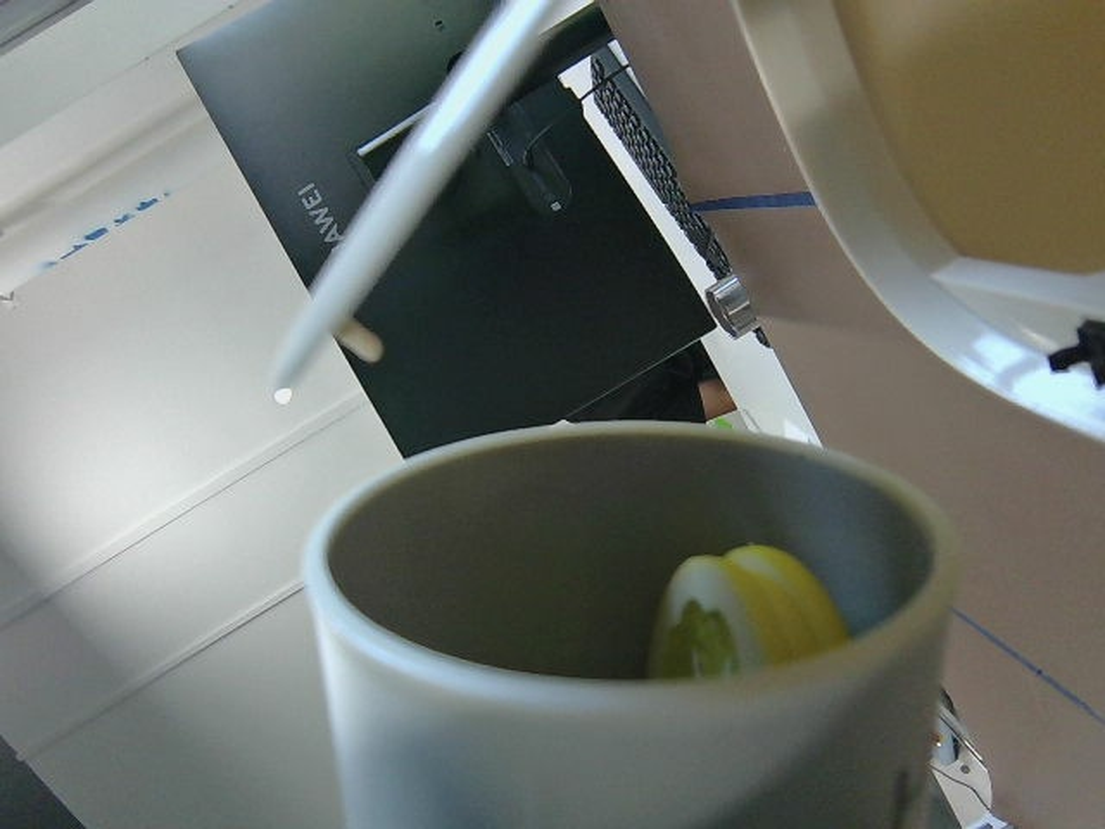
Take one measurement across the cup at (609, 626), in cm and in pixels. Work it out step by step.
True size ≈ 7.8 cm
Opposite edges: (316, 626), (947, 626)
Apparent size = 947 - 316 = 631 px
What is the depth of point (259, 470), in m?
2.660
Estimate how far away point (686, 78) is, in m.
0.579
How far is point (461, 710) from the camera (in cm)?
8.1
